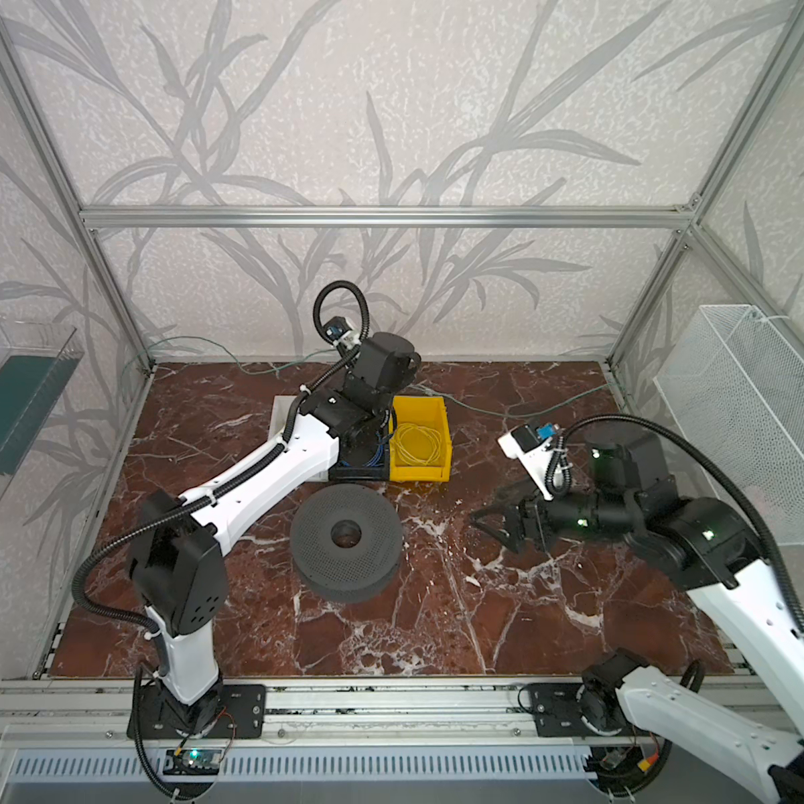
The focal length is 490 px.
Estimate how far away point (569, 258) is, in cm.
107.1
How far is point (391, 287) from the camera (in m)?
1.126
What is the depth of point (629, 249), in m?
1.053
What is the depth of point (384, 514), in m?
0.895
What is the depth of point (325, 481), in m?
0.987
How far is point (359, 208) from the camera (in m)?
0.968
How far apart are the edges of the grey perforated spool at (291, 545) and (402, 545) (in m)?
0.194
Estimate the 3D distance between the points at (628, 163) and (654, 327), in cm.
39.8
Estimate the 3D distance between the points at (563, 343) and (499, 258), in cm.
33.0
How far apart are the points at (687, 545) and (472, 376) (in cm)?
79.2
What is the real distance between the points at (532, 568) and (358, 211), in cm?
75.4
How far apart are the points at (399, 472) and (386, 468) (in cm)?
3.1
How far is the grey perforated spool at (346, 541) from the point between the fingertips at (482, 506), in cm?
34.7
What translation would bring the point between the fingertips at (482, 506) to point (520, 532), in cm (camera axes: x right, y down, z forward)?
2.1, 1.0, -9.5
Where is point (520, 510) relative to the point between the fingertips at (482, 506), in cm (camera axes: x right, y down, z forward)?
1.9, -1.7, -10.1
